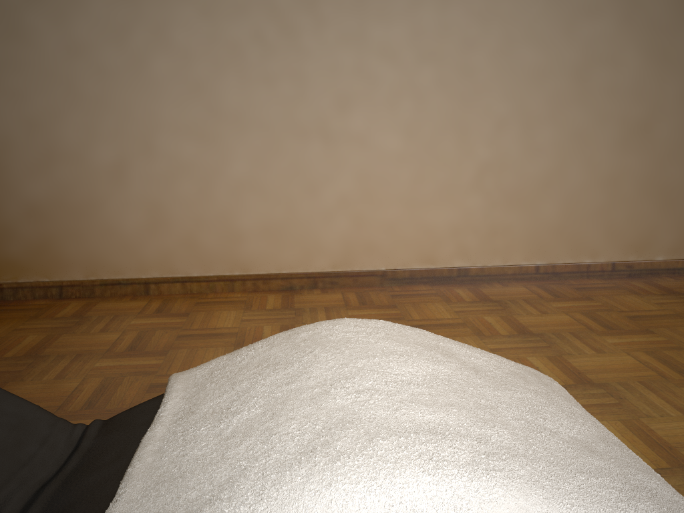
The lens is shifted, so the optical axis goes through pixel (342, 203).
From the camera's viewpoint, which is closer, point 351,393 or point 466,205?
point 351,393

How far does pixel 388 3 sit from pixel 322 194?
111 cm

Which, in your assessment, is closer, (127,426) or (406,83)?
(127,426)

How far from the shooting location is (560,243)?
3.48 meters

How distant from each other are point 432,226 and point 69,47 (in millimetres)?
2198

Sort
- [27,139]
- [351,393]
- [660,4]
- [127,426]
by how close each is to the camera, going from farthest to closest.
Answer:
[660,4] → [27,139] → [127,426] → [351,393]

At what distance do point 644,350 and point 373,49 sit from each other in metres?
1.99

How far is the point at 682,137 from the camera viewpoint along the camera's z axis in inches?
137

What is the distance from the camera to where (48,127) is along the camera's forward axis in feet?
10.3

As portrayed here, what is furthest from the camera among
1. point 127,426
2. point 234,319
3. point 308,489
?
point 234,319

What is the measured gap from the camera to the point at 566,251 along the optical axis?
11.5ft

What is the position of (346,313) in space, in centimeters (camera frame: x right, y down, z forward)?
(2, 54, 290)

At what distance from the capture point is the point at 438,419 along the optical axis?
2.56 feet

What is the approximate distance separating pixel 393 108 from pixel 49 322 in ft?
6.80

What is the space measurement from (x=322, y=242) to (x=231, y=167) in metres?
0.66

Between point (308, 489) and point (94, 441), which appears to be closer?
point (308, 489)

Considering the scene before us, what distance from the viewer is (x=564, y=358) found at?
2291 mm

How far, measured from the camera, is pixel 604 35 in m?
3.36

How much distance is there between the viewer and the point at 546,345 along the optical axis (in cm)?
244

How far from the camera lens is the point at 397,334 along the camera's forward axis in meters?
1.11

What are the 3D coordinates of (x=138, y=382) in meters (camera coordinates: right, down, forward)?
(-0.73, 0.64, 2.12)

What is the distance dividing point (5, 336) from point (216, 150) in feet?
4.42

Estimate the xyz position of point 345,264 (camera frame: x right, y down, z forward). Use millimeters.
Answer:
(21, 352, 3380)
